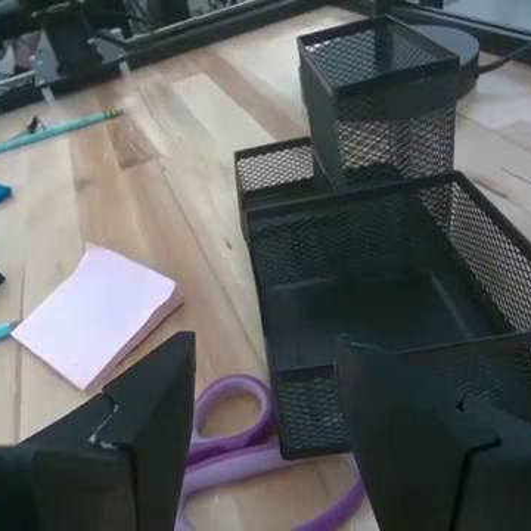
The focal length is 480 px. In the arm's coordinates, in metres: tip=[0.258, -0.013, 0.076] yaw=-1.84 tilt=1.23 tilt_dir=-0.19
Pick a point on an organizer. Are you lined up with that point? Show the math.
Organizer: at (413, 280)
Spot straight below the gripper: (303, 526)
Gap right in the image ≈ 0.070 m
Gap up in the image ≈ 0.111 m
Image right, in the arm's axes = (cos(yaw), sin(yaw)) = (cos(-1.84), sin(-1.84)) = (-0.266, -0.964)
Image up, in the arm's axes = (-sin(yaw), cos(yaw)) = (0.964, -0.266)
Move = gap right * image right + gap up * image up = 0.070 * (-0.266, -0.964) + 0.111 * (0.964, -0.266) = (0.088, -0.097) m
Goal = tip + move = (0.258, -0.013) + (0.088, -0.097) = (0.346, -0.110) m
Distance to move = sqrt(0.088^2 + (-0.097)^2) = 0.131 m
Lined up (within 0.02 m)? 0.131 >= 0.02, so no
